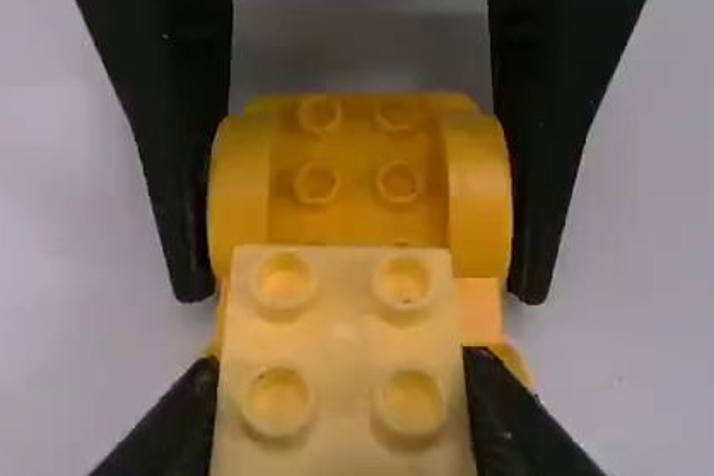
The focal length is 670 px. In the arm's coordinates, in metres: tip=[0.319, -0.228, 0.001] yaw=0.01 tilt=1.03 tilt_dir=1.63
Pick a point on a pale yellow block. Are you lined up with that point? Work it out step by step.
Pale yellow block: at (342, 388)
Spot straight below the gripper: (344, 389)
Error right in the picture: about 0.001 m
Error up in the picture: about -0.002 m
Picture right, in the arm's axes = (cos(yaw), sin(yaw)) = (cos(0.01), sin(0.01)) = (1.000, 0.010)
Picture up, in the arm's axes = (-sin(yaw), cos(yaw)) = (-0.010, 1.000)
Move = error right * picture right + error up * picture up = 0.001 * (1.000, 0.010) + (-0.002) * (-0.010, 1.000) = (0.001, -0.002) m
New position = tip + move = (0.319, -0.228) + (0.001, -0.002) = (0.320, -0.230) m
Distance to move = sqrt(0.001^2 + (-0.002)^2) = 0.002 m
Lined up (within 0.02 m)? 0.002 < 0.02, so yes
